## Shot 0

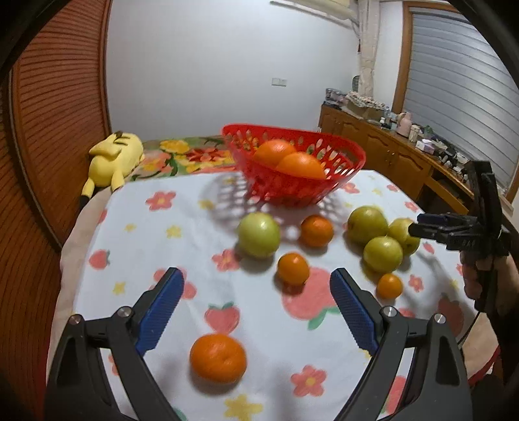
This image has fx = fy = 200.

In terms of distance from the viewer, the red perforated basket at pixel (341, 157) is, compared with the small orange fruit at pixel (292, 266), farther.
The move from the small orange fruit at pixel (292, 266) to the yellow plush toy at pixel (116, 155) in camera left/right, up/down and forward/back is 66.2 cm to the left, 31.6 cm up and 48.8 cm forward.
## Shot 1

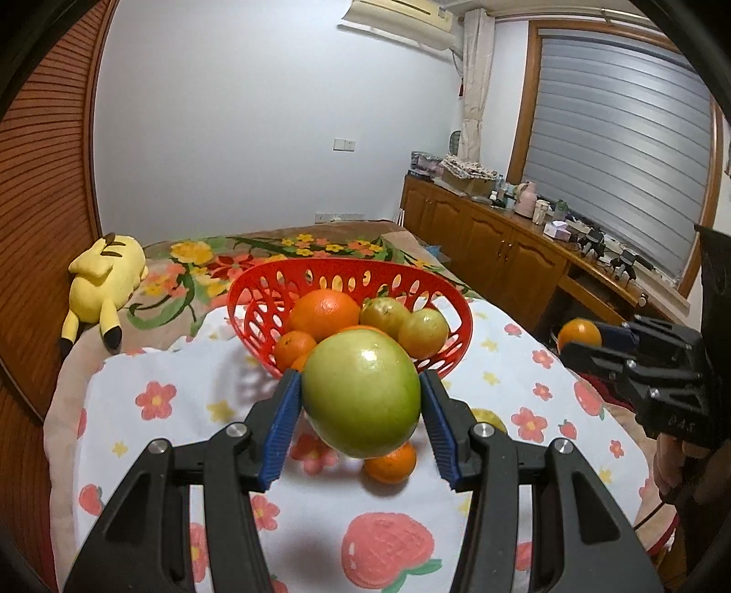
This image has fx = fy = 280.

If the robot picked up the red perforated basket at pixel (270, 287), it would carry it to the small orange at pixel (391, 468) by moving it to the right in the frame.
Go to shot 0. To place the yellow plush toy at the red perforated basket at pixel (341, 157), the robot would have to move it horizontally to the right in the image.
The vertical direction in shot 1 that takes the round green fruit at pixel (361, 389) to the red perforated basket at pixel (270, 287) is up.
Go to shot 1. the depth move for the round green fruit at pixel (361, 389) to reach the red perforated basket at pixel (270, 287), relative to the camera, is farther
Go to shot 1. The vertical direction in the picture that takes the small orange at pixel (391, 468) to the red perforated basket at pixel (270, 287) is up.
